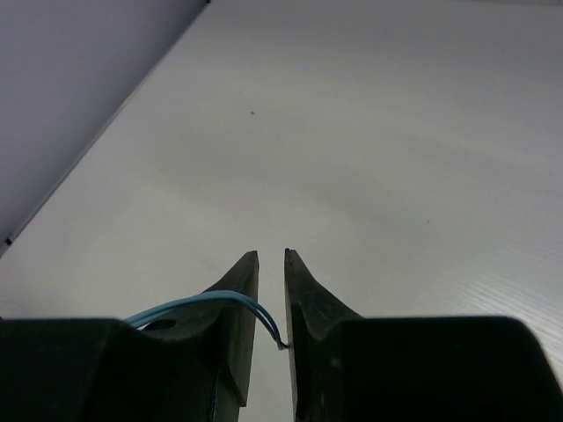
(1) Is the separation between point <341, 315> and the camera under 0.05 metres?
A) No
B) Yes
Solution: A) No
(2) Is the separation between point <172, 45> and the camera under 1 metre?
A) No
B) Yes
Solution: B) Yes
(3) Is the separation between point <19, 23> and the camera under 0.2 metres?
A) Yes
B) No
Solution: B) No
(4) Is the separation between point <73, 62> and the camera under 0.3 metres?
A) Yes
B) No
Solution: B) No
